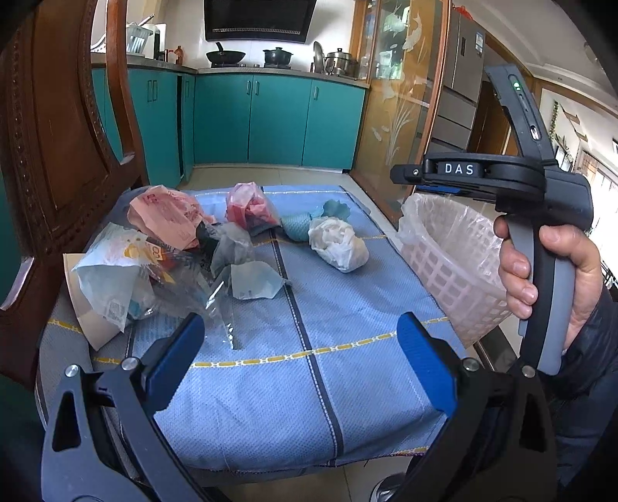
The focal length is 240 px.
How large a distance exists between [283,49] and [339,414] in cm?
233.8

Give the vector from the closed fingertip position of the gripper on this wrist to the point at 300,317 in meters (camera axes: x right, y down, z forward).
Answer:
(0.001, 0.031, 0.088)

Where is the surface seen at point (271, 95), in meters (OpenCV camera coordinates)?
(-0.203, -1.091, 1.430)

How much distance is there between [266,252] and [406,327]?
21.2 centimetres

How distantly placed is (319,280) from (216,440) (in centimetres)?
19.1

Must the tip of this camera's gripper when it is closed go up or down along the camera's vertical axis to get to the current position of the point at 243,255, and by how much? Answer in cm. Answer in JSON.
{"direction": "up", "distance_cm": 2.8}

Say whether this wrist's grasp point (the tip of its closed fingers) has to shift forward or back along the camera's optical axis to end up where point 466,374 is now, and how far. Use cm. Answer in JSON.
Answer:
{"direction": "back", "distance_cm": 7.4}

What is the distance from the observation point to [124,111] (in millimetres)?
259

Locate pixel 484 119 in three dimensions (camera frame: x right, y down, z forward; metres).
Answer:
(3.599, -2.509, 3.044)

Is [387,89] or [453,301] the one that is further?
[387,89]

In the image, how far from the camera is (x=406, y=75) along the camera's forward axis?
1.01m

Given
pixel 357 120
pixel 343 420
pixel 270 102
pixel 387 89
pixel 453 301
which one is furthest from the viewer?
pixel 357 120

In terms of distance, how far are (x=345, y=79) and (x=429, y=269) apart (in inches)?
68.03

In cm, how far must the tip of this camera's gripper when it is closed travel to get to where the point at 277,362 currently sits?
7.9

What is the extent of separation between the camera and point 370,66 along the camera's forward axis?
141.8 cm

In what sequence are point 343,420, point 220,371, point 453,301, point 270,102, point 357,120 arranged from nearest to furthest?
point 343,420, point 220,371, point 453,301, point 270,102, point 357,120

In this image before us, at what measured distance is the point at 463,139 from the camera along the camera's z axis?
1.61 meters

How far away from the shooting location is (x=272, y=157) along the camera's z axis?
173.5 centimetres

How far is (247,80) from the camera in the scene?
4.371ft

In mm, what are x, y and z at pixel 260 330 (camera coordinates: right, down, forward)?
(-35, 74, 203)

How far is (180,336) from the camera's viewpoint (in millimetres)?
82

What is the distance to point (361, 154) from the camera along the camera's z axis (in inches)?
67.58

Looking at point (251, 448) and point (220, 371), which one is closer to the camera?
point (251, 448)

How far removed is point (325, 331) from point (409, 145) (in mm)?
1250

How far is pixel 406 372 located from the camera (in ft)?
0.57

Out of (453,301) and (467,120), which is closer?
(453,301)

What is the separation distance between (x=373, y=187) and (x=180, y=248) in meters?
1.53
